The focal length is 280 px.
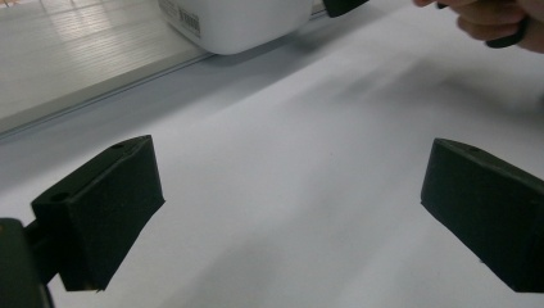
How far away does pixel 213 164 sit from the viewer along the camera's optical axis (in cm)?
17.8

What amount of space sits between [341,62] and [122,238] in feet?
0.793

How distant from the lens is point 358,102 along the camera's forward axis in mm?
228

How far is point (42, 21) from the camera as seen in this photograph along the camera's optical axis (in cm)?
24.3

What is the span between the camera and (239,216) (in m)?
0.157

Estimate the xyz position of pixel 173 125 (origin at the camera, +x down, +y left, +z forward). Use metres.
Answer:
(-0.021, 0.069, 0.196)

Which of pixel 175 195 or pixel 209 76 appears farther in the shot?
pixel 209 76

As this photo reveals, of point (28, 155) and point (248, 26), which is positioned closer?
point (28, 155)

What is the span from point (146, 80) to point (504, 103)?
0.306 m

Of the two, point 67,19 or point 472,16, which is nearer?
point 472,16

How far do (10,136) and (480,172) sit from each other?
0.248 m

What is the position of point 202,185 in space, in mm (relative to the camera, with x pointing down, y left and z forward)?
(19, 42, 168)

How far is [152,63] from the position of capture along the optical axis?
0.700ft

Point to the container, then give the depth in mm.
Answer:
[238,22], 205 mm

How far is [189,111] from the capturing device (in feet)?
0.677

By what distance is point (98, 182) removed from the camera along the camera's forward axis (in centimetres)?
6.7

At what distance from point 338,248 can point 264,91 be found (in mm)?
134

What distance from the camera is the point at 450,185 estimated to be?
0.082 meters
